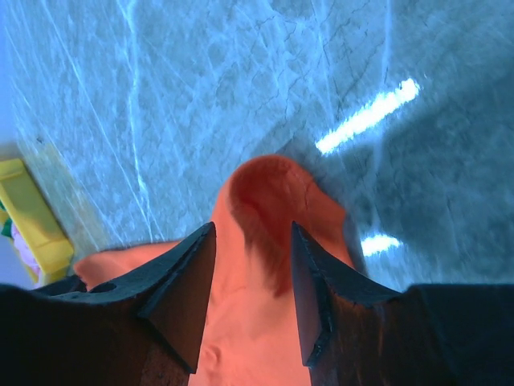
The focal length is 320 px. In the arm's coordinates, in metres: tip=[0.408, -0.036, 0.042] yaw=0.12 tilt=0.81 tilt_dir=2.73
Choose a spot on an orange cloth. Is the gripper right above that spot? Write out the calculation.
Orange cloth: at (250, 345)
Where the gripper would land: (281, 212)
Offset right in the image ≈ -0.018 m
Offset up in the image ≈ -0.119 m
Image right, in the arm's axes = (cos(yaw), sin(yaw)) = (cos(0.12), sin(0.12)) = (0.993, 0.120)
Image up, in the arm's axes = (-sin(yaw), cos(yaw)) = (-0.120, 0.993)
Move = offset right * image right + offset up * image up = -0.018 * (0.993, 0.120) + (-0.119) * (-0.120, 0.993) = (-0.004, -0.120) m
Goal = tip + move = (0.408, -0.036) + (-0.004, -0.120) = (0.404, -0.156) m
Distance to move = sqrt((-0.004)^2 + (-0.120)^2) = 0.120 m
Lined up (within 0.02 m)? 0.120 >= 0.02, so no
